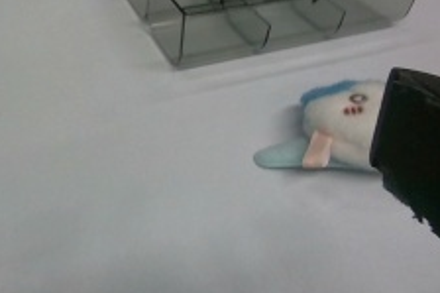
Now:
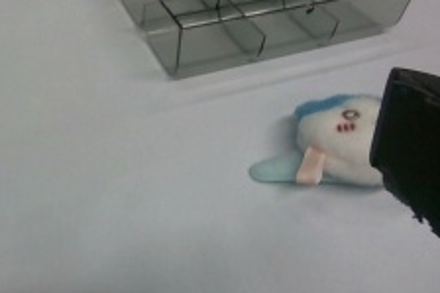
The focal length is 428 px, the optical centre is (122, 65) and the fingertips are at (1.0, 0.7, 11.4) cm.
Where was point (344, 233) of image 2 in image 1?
[353, 218]
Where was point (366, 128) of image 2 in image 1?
[373, 112]
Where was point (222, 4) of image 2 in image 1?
out of view
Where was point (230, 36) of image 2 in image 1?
[235, 28]
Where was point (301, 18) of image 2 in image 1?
[307, 11]
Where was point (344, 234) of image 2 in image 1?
[353, 220]
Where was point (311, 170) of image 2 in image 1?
[317, 154]
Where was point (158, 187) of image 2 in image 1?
[160, 174]
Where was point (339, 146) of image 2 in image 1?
[346, 130]
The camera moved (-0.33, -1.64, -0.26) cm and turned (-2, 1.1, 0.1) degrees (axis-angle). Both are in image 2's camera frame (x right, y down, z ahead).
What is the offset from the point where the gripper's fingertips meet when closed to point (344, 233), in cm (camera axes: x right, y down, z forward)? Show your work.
Match in image 1: (353, 218)
Lens distortion: small
With the camera's turn undone = (353, 218) rotated by (2, -1.1, -0.1) degrees = (340, 200)
Disparity in y = 200 − 233 = -33 px
Pixels from centre = 200 − 65 = 135 px
Depth = (focal length × move down − pixels from centre × move ahead) ÷ disparity = (428 × (-1.64) − 135 × (-0.26)) ÷ (-33) = (-701.92 − (-35.1)) ÷ (-33) = -666.82 ÷ (-33) = 20.2 cm
Right of the camera = (x − centre x) × depth ÷ focal length = (344 − 122) × 20.2 ÷ 428 = 10.5 cm
Down from the camera = (y − centre y) × depth ÷ focal length = (233 − 65) × 20.2 ÷ 428 = 7.9 cm
Offset = (right, down, depth) − fingertips = (10.5, 7.9, 20.2) − (1.0, 0.7, 11.4) = (9.5, 7.2, 8.8) cm
Would closing now pinch that exact spot? no
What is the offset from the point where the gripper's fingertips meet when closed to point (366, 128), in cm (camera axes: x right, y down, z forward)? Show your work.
Match in image 1: (373, 112)
Lens distortion: small
With the camera's turn undone = (373, 112) rotated by (2, -1.1, -0.1) degrees = (361, 96)
Disparity in y = 96 − 128 = -32 px
Pixels from centre = 96 − 65 = 31 px
Depth = (focal length × move down − pixels from centre × move ahead) ÷ disparity = (428 × (-1.64) − 31 × (-0.26)) ÷ (-32) = (-701.92 − (-8.06)) ÷ (-32) = -693.86 ÷ (-32) = 21.7 cm
Right of the camera = (x − centre x) × depth ÷ focal length = (366 − 122) × 21.7 ÷ 428 = 12.4 cm
Down from the camera = (y − centre y) × depth ÷ focal length = (128 − 65) × 21.7 ÷ 428 = 3.2 cm
Offset = (right, down, depth) − fingertips = (12.4, 3.2, 21.7) − (1.0, 0.7, 11.4) = (11.4, 2.5, 10.3) cm
Would closing now pinch that exact spot? no
